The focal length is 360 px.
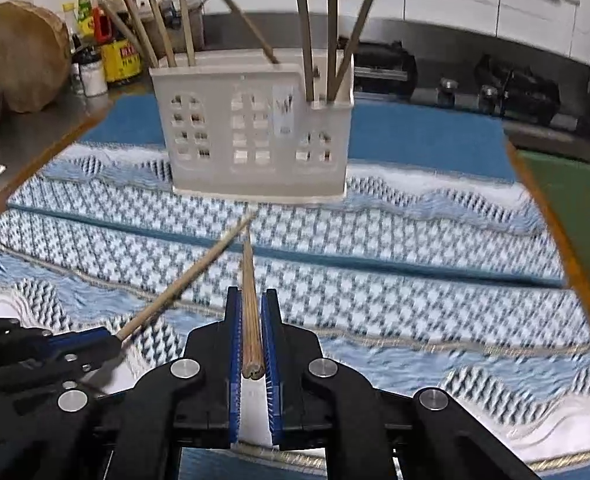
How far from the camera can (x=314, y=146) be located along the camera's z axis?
33.7cm

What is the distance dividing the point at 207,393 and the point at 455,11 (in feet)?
4.025

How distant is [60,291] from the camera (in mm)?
274

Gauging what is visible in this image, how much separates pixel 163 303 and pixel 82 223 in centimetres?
16.1

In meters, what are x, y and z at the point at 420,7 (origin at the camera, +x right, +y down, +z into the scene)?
(0.420, -0.702, 0.906)

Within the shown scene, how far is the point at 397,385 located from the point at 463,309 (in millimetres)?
91

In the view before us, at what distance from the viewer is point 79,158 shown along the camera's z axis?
453 millimetres

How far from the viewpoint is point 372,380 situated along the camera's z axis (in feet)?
0.766

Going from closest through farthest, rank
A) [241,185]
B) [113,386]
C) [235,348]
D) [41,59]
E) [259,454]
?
1. [235,348]
2. [259,454]
3. [113,386]
4. [241,185]
5. [41,59]

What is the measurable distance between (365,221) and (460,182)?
157mm

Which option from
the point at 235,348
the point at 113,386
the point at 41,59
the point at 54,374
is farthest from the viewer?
the point at 41,59

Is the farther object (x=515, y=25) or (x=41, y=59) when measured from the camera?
(x=515, y=25)

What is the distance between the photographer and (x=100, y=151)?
1.529ft

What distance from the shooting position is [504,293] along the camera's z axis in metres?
0.286

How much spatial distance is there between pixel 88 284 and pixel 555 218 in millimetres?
519

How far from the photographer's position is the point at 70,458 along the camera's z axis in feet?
0.162

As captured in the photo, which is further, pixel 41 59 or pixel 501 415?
pixel 41 59

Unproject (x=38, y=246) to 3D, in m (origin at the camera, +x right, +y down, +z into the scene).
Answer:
(-0.272, 0.013, 0.317)

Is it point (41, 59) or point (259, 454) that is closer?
point (259, 454)

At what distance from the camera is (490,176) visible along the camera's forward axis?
1.379 ft

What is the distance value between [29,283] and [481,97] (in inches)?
35.39

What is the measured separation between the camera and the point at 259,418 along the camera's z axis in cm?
21.3

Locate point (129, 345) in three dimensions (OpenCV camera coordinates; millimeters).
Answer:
(-122, 83, 245)
